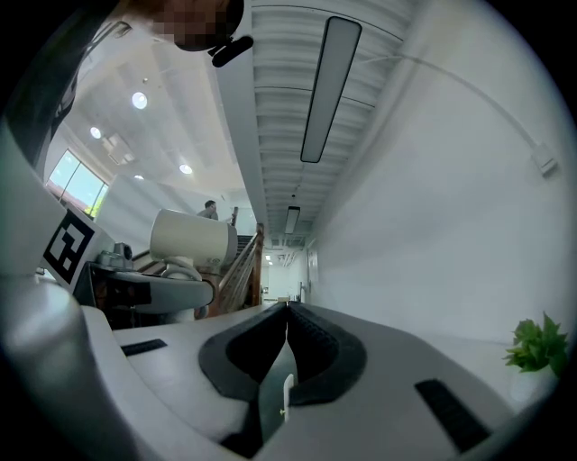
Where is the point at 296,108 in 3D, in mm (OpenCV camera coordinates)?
(61, -1252, 1120)

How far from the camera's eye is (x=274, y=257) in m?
4.47

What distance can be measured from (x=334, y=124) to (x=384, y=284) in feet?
5.64

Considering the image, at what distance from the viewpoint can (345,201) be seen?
1827 millimetres

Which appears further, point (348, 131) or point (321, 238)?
point (321, 238)

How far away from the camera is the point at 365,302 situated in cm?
119.1

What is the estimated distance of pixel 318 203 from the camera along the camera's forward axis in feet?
9.39

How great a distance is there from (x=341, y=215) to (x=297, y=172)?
94.0cm

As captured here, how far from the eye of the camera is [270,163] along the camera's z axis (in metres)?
1.82

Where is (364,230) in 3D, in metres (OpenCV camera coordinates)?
(0.799, 0.013, 1.347)

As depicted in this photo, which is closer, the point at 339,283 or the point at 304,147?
the point at 304,147

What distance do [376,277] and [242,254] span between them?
1.49 metres

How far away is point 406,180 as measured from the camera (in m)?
0.78

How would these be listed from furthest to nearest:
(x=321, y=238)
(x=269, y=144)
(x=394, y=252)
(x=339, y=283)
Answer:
1. (x=321, y=238)
2. (x=339, y=283)
3. (x=269, y=144)
4. (x=394, y=252)

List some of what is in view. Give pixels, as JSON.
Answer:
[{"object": "white mug", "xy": [191, 239]}]

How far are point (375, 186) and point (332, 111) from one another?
78.5 cm

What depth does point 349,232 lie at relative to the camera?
5.571ft

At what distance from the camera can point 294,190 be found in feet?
7.98
